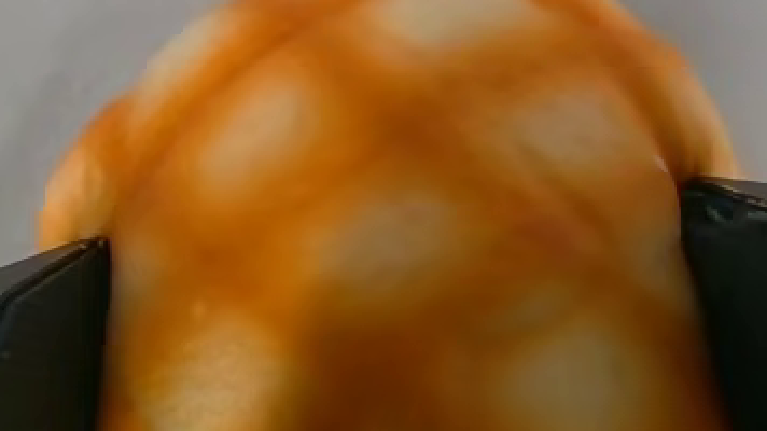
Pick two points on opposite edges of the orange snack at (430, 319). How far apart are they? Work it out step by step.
Actual size ≈ 5.9 cm
Edge pixels: (106, 360), (690, 287)
Size in pixels = √((690 − 106)² + (360 − 287)²) = 589 px
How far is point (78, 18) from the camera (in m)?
0.141
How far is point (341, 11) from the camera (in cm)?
9.0
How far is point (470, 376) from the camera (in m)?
0.075
